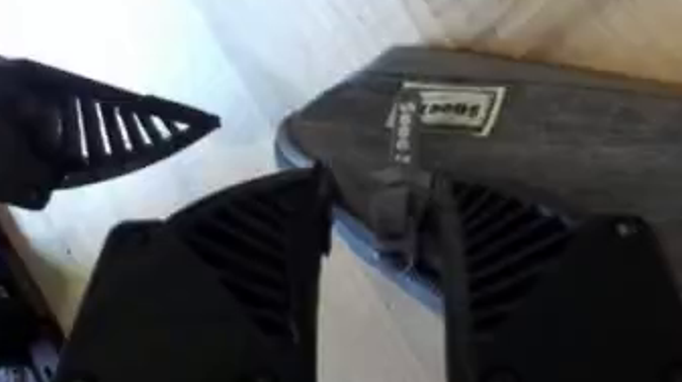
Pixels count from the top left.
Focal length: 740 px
<question>Where along the depth axis is the surface at [5, 114], counting from the camera?
(A) 0.11 meters
(B) 0.24 meters
(C) 0.05 meters
(D) 0.52 meters</question>
<answer>B</answer>
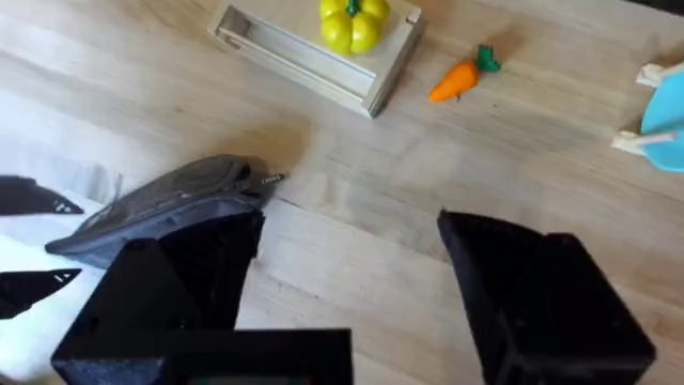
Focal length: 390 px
<question>Where along the depth axis is the surface at [265, 244], counting from the camera?
(A) 0.46 meters
(B) 0.80 meters
(C) 1.39 meters
(D) 2.41 meters</question>
<answer>A</answer>
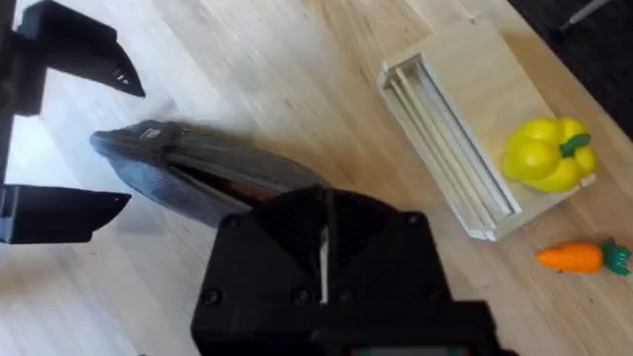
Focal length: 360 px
<question>Where along the depth axis is the surface at [505, 201], counting from the camera?
(A) 0.54 meters
(B) 0.33 meters</question>
<answer>B</answer>
